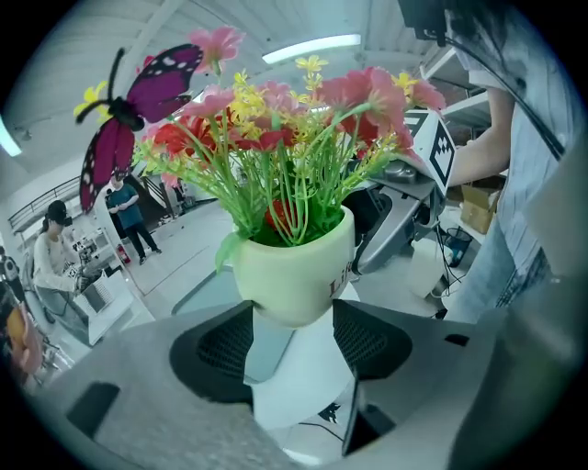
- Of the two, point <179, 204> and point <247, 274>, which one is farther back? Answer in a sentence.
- The more distant is point <179, 204>.
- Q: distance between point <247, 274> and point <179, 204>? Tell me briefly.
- About 584.4 centimetres, straight-line.
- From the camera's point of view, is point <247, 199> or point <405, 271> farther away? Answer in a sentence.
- The more distant is point <405, 271>.
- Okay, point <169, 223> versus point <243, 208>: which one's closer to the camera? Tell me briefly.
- Point <243, 208>.
